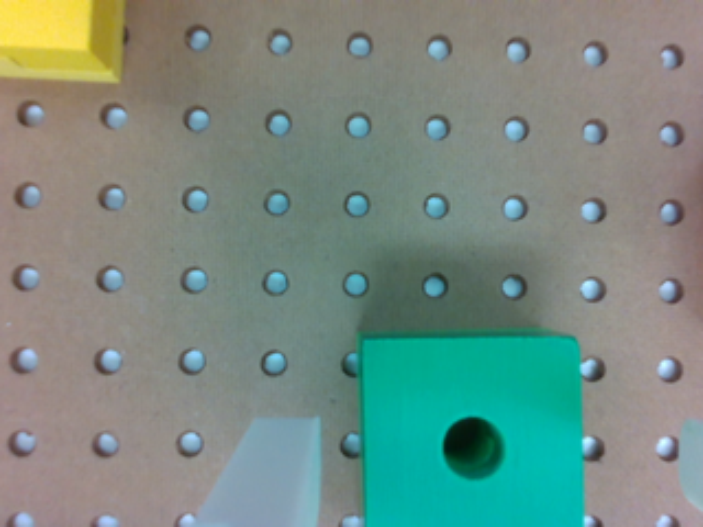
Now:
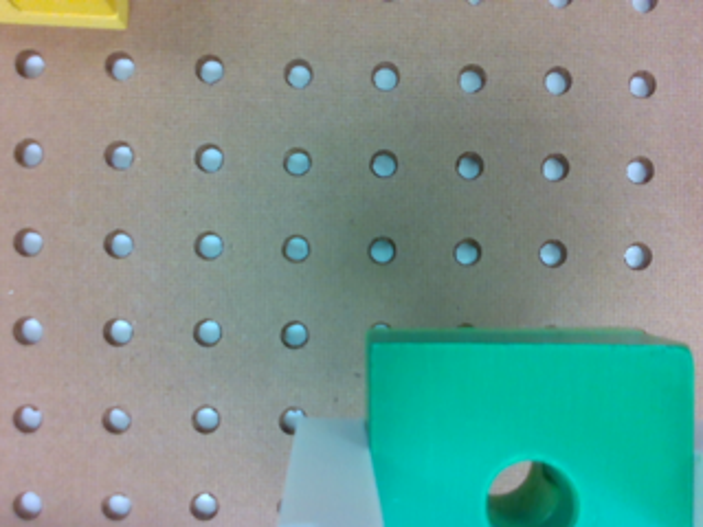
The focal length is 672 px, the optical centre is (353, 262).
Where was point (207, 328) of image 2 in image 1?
[192, 357]
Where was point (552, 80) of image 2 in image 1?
[511, 128]
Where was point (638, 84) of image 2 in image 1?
[591, 131]
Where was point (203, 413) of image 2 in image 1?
[187, 438]
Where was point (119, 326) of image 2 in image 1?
[109, 355]
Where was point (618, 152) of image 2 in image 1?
[573, 194]
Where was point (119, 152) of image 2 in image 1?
[112, 194]
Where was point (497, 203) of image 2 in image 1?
[462, 240]
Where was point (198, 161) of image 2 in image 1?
[185, 202]
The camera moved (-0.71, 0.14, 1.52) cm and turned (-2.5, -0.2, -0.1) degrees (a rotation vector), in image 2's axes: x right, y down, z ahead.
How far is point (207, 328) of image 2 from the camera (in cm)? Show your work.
Same point in image 1: (192, 357)
Lens distortion: small
With the camera's turn undone = (192, 357) rotated by (2.5, 0.2, 0.1) degrees = (195, 327)
Parallax in x = 195 - 207 = -12 px
Pixels from centre = 195 - 353 = -158 px
Depth = (focal length × move right - pixels from centre × move ahead) / parallax = (672 × (-0.71) - (-158) × 1.52) / (-12) = (-477.12 - (-240.16)) / (-12) = -236.96 / (-12) = 19.7 cm
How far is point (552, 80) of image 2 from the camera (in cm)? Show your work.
Same point in image 1: (511, 128)
Lens distortion: small
With the camera's turn undone = (511, 128) rotated by (2.5, 0.2, 0.1) degrees = (515, 97)
Parallax in x = 515 - 552 = -37 px
Pixels from centre = 515 - 353 = 162 px
Depth = (focal length × move right - pixels from centre × move ahead) / parallax = (672 × (-0.71) - 162 × 1.52) / (-37) = (-477.12 - 246.24) / (-37) = -723.36 / (-37) = 19.6 cm
